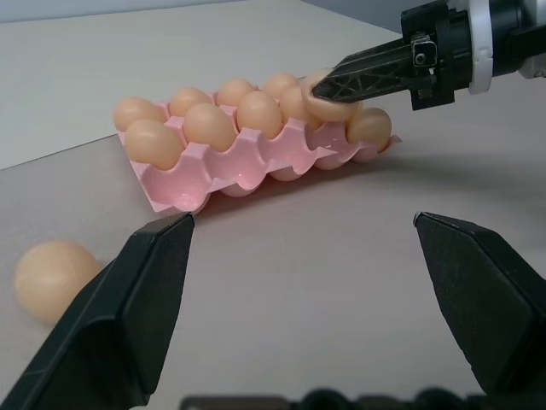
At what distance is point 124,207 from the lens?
0.245m

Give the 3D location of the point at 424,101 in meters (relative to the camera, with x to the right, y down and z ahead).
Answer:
(0.107, -0.075, 0.235)

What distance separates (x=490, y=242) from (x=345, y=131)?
24.3cm

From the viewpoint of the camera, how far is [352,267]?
0.221 m

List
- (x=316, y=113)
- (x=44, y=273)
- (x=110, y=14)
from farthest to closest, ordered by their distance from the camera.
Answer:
1. (x=110, y=14)
2. (x=316, y=113)
3. (x=44, y=273)

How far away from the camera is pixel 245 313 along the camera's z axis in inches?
7.47

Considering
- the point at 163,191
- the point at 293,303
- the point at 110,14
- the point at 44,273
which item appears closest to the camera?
the point at 44,273

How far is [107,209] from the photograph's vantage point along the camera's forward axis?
0.242 metres

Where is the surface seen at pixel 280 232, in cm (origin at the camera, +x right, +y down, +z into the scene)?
(0.5, 1.8, 24.0)

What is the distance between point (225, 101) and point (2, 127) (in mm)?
210

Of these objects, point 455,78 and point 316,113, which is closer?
point 455,78

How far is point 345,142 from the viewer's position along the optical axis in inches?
11.84

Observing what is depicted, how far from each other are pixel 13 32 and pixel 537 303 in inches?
26.37

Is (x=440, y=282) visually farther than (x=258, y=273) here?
No

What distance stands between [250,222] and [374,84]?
0.435ft

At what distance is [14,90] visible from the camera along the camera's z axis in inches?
14.27

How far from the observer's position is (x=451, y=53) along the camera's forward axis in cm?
20.6

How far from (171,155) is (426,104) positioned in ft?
0.623

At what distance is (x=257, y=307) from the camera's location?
0.635ft

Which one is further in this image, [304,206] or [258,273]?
[304,206]

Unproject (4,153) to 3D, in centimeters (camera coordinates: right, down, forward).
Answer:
(-22.8, -4.6, 28.0)

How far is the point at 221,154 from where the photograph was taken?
0.264 m

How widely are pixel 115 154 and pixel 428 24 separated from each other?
0.262 metres
